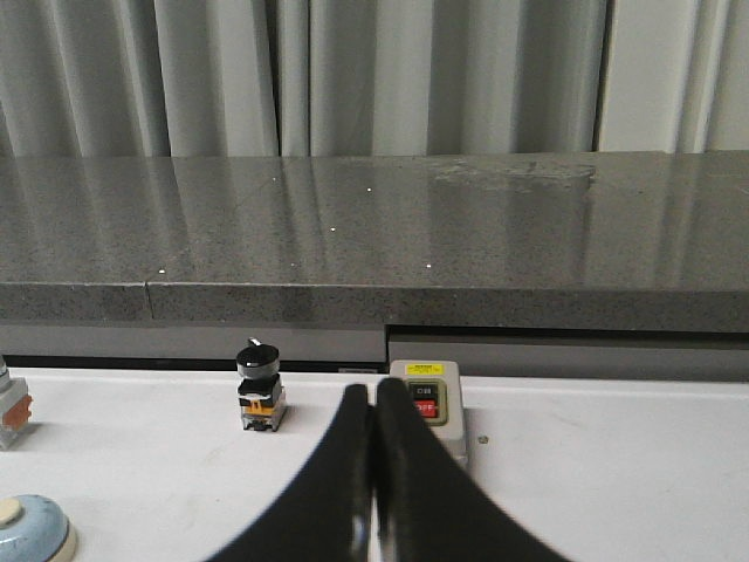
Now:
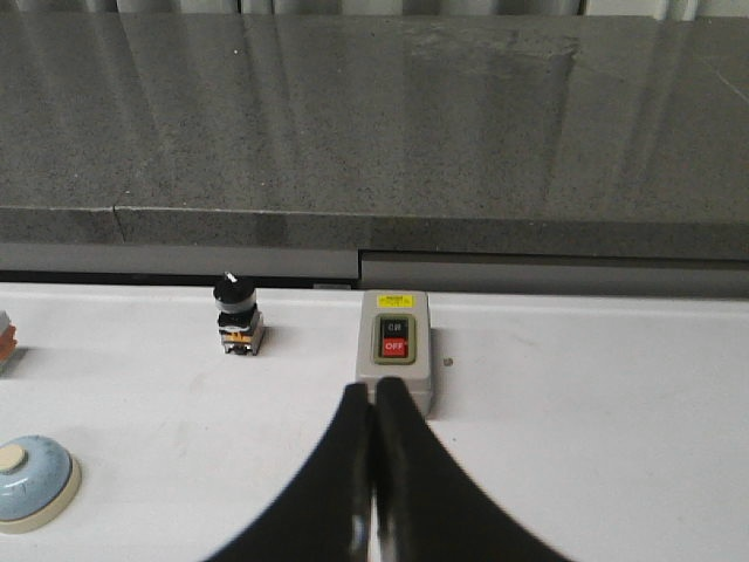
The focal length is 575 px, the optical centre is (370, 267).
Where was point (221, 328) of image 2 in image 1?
[242, 396]
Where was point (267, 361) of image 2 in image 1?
[287, 437]
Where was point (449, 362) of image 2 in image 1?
[485, 440]
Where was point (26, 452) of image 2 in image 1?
[22, 508]
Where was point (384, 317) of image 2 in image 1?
[412, 382]
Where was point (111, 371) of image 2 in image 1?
[122, 446]
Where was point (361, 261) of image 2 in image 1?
[388, 342]
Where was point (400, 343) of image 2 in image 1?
[430, 405]
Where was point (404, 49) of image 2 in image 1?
[429, 175]
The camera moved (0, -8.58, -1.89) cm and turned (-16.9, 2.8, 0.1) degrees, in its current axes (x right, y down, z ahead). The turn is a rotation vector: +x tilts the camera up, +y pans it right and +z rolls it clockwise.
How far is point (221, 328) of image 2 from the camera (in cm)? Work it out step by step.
In image 1: (242, 396)
Lens distortion: small
With the camera's turn undone = (242, 396) rotated by (16.9, -2.8, -0.1) degrees = (215, 225)
Shift in y = 225 - 328 = -103 px
Pixels from centre = 225 - 267 = -42 px
Depth = (focal length * move down - pixels from centre * move ahead) / shift = (575 * (-8.58) - (-42) * (-1.89)) / (-103) = (-4933.5 - 79.38) / (-103) = -5012.88 / (-103) = 48.7 cm
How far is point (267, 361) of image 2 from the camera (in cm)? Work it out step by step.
In image 1: (287, 437)
Lens distortion: small
With the camera's turn undone = (287, 437) rotated by (16.9, -2.8, -0.1) degrees = (262, 263)
Shift in y = 263 - 361 = -98 px
Pixels from centre = 263 - 267 = -4 px
Depth = (focal length * move down - pixels from centre * move ahead) / shift = (575 * (-8.58) - (-4) * (-1.89)) / (-98) = (-4933.5 - 7.56) / (-98) = -4941.06 / (-98) = 50.4 cm
